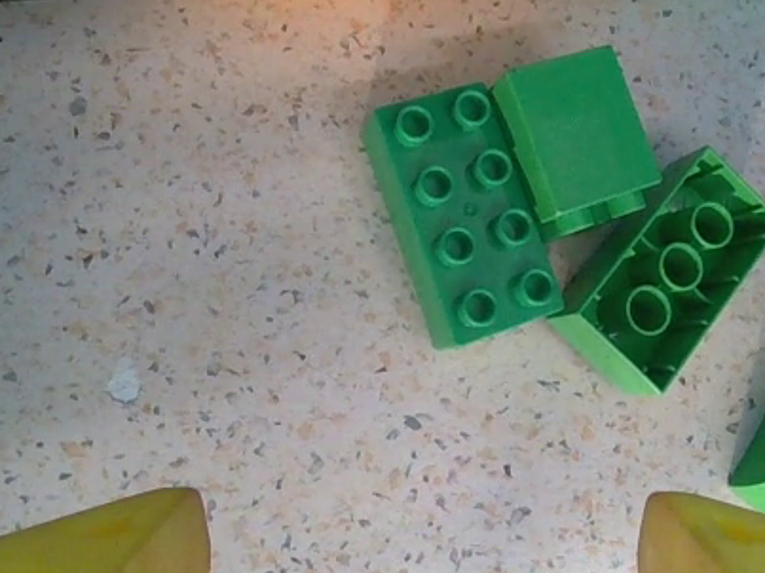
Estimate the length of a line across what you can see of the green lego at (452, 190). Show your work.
Physical span ≈ 6.2 cm
Edges: (422, 100), (501, 331)
Span in the image = √((501 - 422)² + (331 - 100)²) = 244 px
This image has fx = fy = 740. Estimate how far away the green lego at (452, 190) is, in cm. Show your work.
Depth = focal length · physical span / span in the image = 740 · 6.2 / 244 = 18.8 cm
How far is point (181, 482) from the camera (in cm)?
17.9
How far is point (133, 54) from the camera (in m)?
0.192
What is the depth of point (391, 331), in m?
0.197
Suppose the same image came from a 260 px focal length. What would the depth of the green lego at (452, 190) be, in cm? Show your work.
Depth = focal length · physical span / span in the image = 260 · 6.2 / 244 = 6.6 cm
